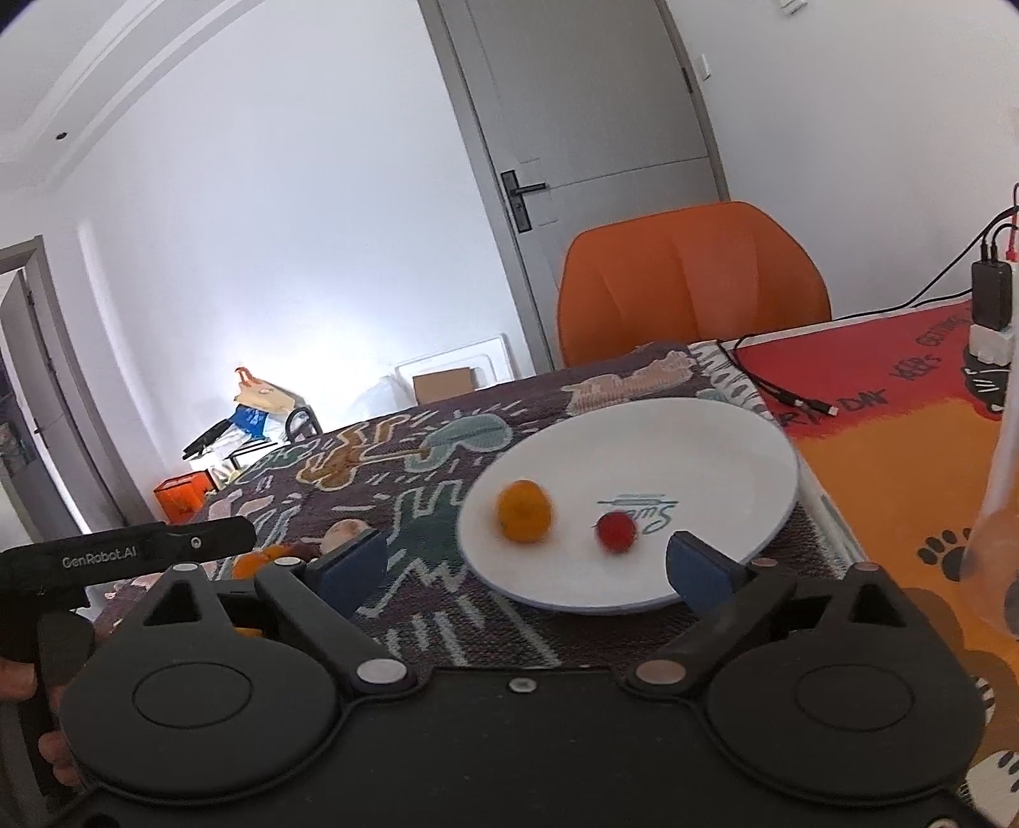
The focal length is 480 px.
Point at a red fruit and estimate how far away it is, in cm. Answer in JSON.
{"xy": [617, 530], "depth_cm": 26.1}
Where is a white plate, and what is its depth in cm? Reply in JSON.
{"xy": [709, 470], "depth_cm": 29.5}
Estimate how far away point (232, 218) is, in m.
1.65
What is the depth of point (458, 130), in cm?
149.6
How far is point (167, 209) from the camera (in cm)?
162.5
